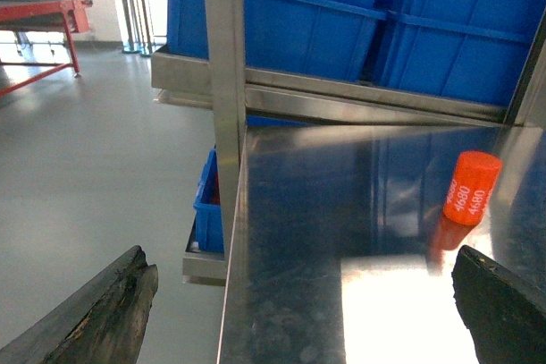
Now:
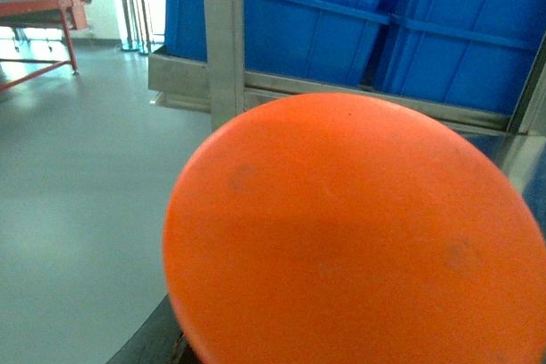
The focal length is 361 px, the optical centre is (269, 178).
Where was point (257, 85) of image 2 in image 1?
[258, 81]
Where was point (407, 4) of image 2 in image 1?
out of view
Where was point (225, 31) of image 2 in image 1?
[226, 29]
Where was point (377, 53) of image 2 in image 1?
[375, 48]
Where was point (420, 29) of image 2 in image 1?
[416, 24]
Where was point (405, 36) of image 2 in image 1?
[402, 31]
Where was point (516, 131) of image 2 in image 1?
[513, 123]
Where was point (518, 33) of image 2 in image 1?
[513, 26]
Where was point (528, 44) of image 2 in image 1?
[523, 37]
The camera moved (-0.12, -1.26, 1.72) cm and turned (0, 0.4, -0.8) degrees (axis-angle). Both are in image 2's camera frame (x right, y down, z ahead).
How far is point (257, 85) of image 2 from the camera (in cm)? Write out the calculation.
Same point in image 1: (258, 81)
Lens distortion: small
Without the rotation = (258, 81) rotated by (0, -0.4, 0.8) degrees = (257, 81)
Shift in y = 81 - 85 = -4 px, too small to triangulate
Depth by eye ≈ 73.1 cm
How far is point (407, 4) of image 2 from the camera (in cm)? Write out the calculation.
Same point in image 1: out of view, so can't triangulate
Depth by eye ≈ 70.6 cm
